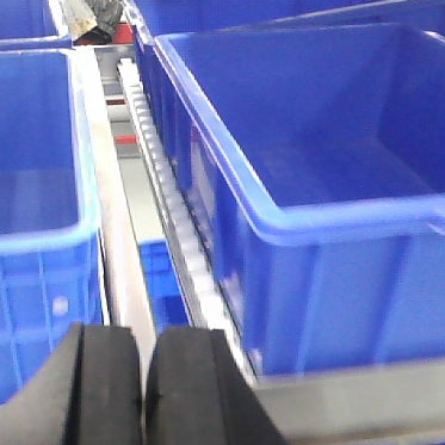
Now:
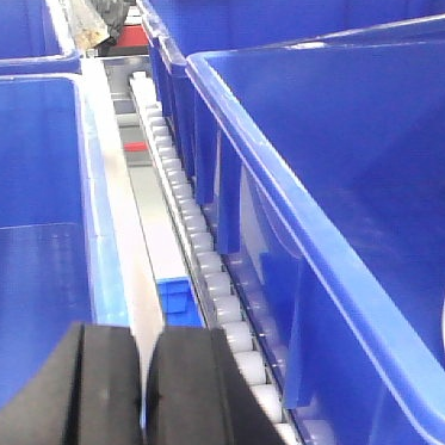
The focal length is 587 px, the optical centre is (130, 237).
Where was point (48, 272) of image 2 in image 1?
[47, 202]
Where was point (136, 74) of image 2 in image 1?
[123, 60]
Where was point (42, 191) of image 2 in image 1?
[42, 142]
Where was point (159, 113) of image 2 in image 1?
[140, 91]
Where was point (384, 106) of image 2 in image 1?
[312, 79]
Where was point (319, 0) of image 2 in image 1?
out of view
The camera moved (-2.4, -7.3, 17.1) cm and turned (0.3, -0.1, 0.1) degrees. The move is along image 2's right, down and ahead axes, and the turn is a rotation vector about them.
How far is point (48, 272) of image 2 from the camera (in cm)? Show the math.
Same point in image 1: (47, 202)
Lens distortion: small
Corrected for the turn = (47, 202) rotated by (-0.3, 0.1, -0.1) degrees = (48, 205)
Shift in y = 205 - 272 = -67 px
Pixels from centre = 205 - 237 = -32 px
Depth = (focal length × move down - pixels from centre × move ahead) / shift = (587 × (-7.3) - (-32) × 17.1) / (-67) = (-4285.1 - (-547.2)) / (-67) = -3737.9 / (-67) = 55.8 cm
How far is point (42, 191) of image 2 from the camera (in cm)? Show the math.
Same point in image 1: (42, 142)
Lens distortion: small
Corrected for the turn = (42, 142) rotated by (-0.3, 0.1, -0.1) degrees = (43, 145)
Shift in y = 145 - 191 = -46 px
Pixels from centre = 145 - 237 = -92 px
Depth = (focal length × move down - pixels from centre × move ahead) / shift = (587 × (-7.3) - (-92) × 17.1) / (-46) = (-4285.1 - (-1573.2)) / (-46) = -2711.9 / (-46) = 59.0 cm
